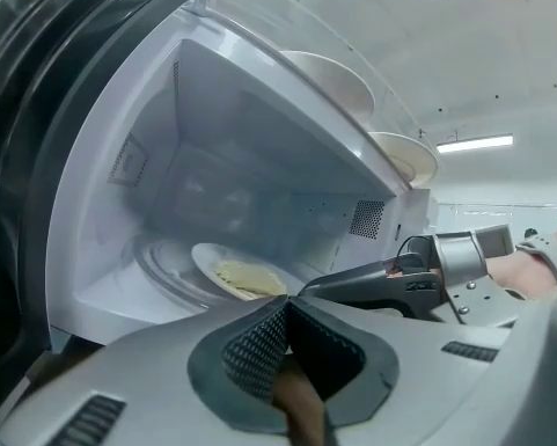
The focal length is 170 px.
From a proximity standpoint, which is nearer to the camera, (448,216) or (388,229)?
(388,229)

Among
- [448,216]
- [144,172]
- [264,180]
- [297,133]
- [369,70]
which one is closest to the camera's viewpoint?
[297,133]

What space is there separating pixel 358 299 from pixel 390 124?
351.4cm

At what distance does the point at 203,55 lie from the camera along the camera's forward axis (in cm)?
8.3

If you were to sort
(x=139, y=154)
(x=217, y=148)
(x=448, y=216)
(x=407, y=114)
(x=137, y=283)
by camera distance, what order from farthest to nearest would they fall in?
(x=448, y=216) → (x=407, y=114) → (x=217, y=148) → (x=139, y=154) → (x=137, y=283)

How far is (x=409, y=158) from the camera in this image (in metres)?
0.169

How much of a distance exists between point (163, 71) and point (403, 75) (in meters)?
3.456

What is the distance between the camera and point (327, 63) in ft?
0.342

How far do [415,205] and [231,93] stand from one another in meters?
0.269

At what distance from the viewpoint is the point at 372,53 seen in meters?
1.683

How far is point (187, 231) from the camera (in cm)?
32.7

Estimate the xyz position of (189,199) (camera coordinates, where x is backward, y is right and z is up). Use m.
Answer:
(-0.321, -0.173, 0.042)

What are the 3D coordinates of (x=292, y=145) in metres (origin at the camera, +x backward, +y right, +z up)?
(-0.184, 0.015, 0.087)

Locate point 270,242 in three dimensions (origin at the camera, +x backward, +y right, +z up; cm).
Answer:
(-41.0, -1.9, -4.6)

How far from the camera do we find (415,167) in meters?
0.180

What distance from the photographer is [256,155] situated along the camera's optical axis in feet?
0.939

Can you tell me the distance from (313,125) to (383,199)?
0.155 metres

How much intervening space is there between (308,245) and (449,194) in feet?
13.778

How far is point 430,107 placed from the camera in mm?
2108

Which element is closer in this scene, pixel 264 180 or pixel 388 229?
pixel 388 229

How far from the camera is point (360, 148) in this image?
156 mm

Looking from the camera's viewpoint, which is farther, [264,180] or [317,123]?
[264,180]

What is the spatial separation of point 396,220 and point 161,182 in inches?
15.18
